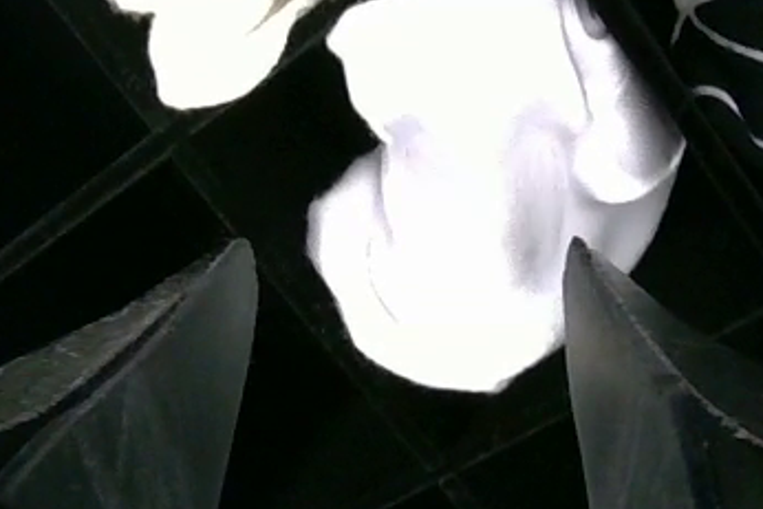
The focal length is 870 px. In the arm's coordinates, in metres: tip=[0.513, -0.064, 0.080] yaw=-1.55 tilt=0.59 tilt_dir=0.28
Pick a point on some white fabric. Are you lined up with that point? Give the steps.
White fabric: pixel (523, 137)
Where the gripper would land: (418, 243)
Error right in the picture ≈ 0.018 m
Error up in the picture ≈ 0.022 m
Picture right, in the arm's axes = (cos(yaw), sin(yaw)) = (cos(-1.55), sin(-1.55)) = (0.021, -1.000)
Picture up, in the arm's axes = (-sin(yaw), cos(yaw)) = (1.000, 0.021)
Move = error right * picture right + error up * picture up = 0.018 * (0.021, -1.000) + 0.022 * (1.000, 0.021) = (0.022, -0.018) m
New position = tip + move = (0.513, -0.064) + (0.022, -0.018) = (0.535, -0.082) m
Length of the move = sqrt(0.022^2 + (-0.018)^2) = 0.028 m
Lined up (within 0.02 m)? 0.028 >= 0.02, so no
